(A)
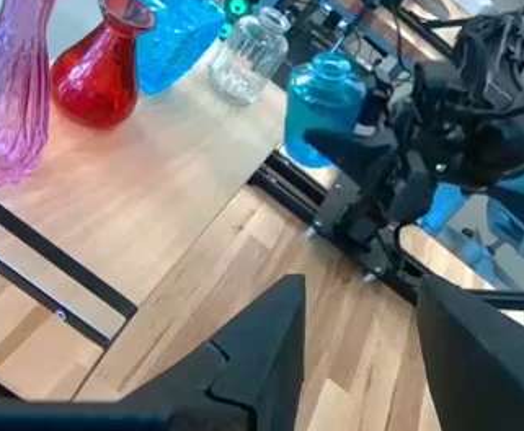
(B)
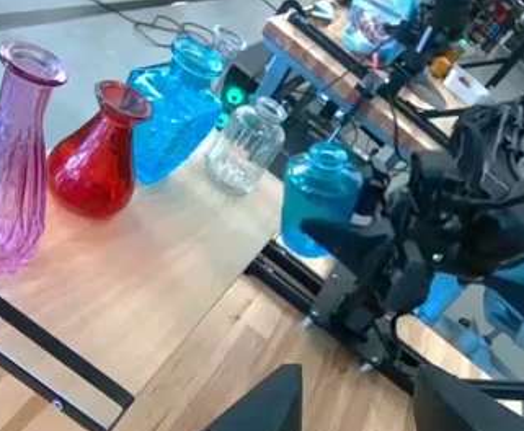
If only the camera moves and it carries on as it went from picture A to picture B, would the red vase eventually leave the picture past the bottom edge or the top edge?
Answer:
the bottom edge
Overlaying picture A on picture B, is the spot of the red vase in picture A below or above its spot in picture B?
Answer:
above
